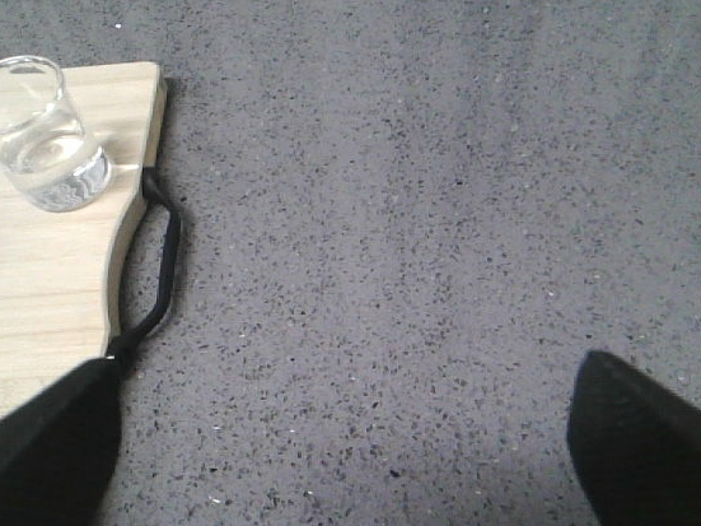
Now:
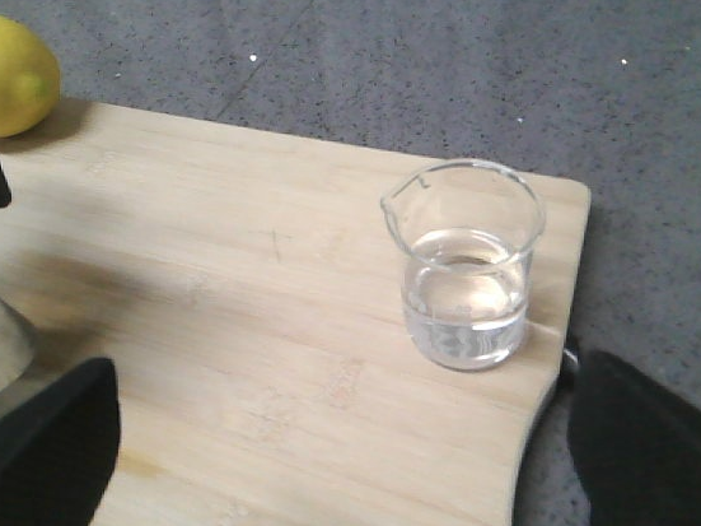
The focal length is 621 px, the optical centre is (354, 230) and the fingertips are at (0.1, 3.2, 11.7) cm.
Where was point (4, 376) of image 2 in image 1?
out of view
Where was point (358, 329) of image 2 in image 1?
out of view
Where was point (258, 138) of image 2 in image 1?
out of view
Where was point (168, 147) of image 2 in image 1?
out of view
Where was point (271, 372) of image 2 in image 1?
out of view
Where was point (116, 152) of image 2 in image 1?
out of view
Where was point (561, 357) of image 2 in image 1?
[140, 182]
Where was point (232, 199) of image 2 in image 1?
out of view
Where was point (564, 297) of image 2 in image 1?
[139, 143]
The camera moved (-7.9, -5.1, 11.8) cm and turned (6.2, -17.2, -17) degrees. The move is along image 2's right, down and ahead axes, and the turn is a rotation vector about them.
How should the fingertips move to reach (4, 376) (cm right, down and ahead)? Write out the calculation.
Same point in image 1: out of view, so can't triangulate
Estimated depth: about 22.2 cm
Right of the camera = (x - centre x) * depth / focal length = (4 - 354) * 22.2 / 621 = -12.5 cm
Down from the camera = (y - centre y) * depth / focal length = (376 - 230) * 22.2 / 621 = 5.2 cm
Offset = (right, down, depth) - fingertips = (-12.5, 5.2, 22.2) - (0.1, 3.2, 11.7) = (-12.6, 2.0, 10.5) cm
If I closed now, would that point be between the fingertips? no
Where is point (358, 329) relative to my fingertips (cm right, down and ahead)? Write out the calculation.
Same point in image 1: out of view, so can't triangulate
Estimated depth: about 23.9 cm
Right of the camera = (x - centre x) * depth / focal length = (358 - 354) * 23.9 / 621 = 0.2 cm
Down from the camera = (y - centre y) * depth / focal length = (329 - 230) * 23.9 / 621 = 3.8 cm
Offset = (right, down, depth) - fingertips = (0.2, 3.8, 23.9) - (0.1, 3.2, 11.7) = (0.1, 0.6, 12.2) cm
If I closed now, would that point be between the fingertips? no
